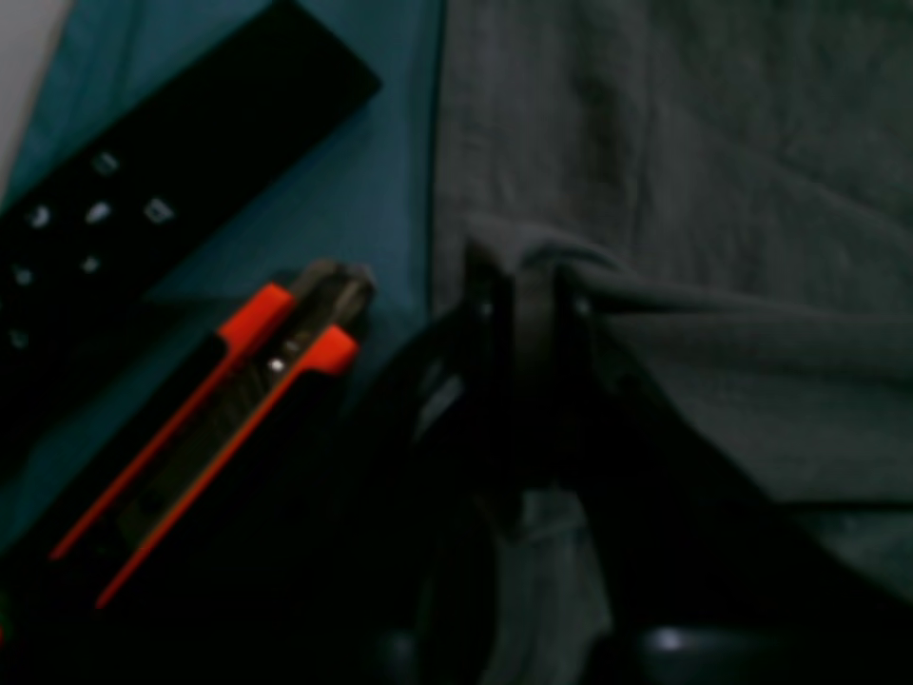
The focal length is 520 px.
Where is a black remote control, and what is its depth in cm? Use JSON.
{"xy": [96, 238], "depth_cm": 13.3}
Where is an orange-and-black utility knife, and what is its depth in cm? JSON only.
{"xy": [220, 418], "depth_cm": 12.3}
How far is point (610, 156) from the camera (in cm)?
15.3
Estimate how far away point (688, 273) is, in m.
0.149
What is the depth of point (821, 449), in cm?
14.4
